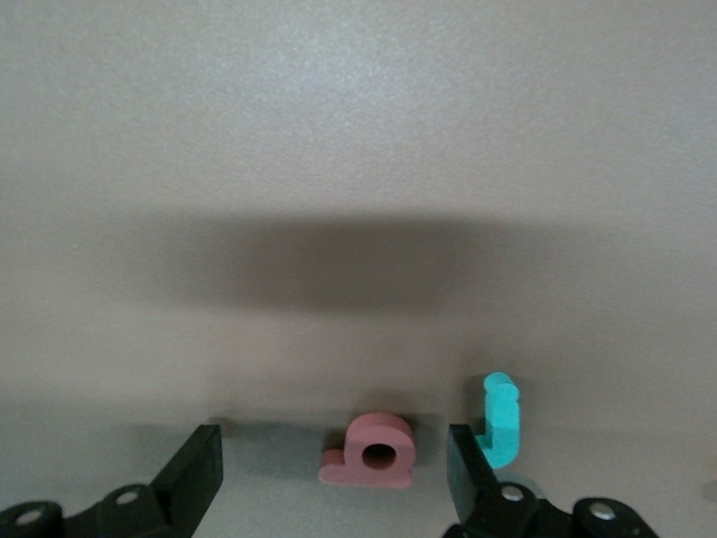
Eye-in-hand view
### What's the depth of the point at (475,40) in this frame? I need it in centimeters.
12.3 cm.

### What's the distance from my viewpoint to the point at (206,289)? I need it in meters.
0.139 m.

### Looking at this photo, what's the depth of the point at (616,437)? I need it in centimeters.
15.5 cm.

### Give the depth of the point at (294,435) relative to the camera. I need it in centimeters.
15.3 cm.

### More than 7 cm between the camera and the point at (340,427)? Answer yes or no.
Yes.

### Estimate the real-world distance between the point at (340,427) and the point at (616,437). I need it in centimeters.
10.0 cm.

